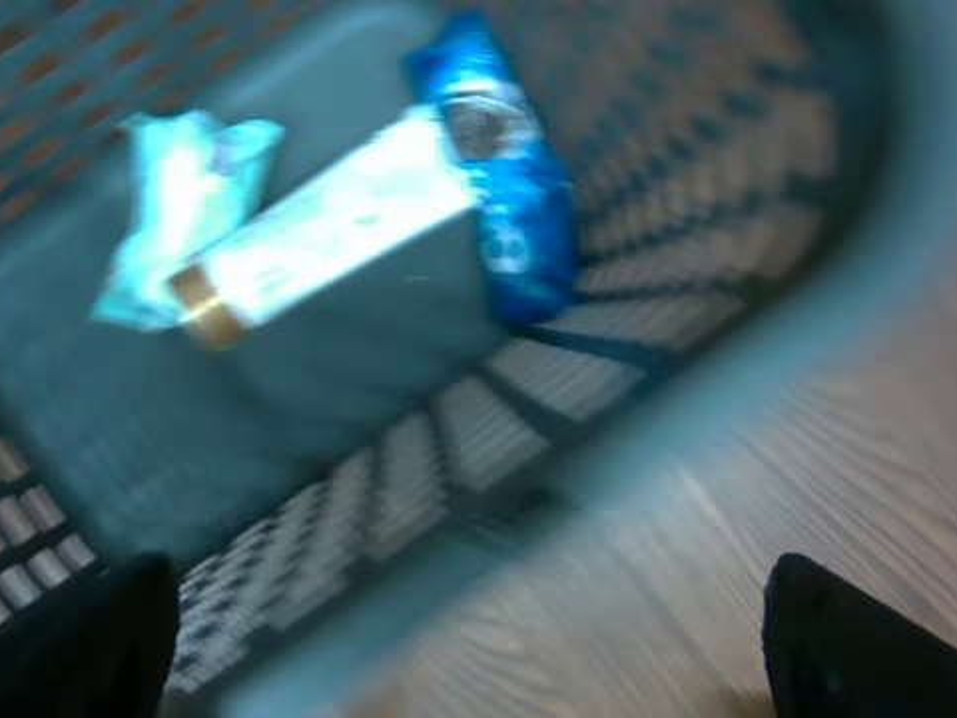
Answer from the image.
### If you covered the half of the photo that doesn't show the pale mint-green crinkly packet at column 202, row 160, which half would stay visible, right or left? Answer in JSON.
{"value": "left"}

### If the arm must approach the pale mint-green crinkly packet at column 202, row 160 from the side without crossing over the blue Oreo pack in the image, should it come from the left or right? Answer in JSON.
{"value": "left"}

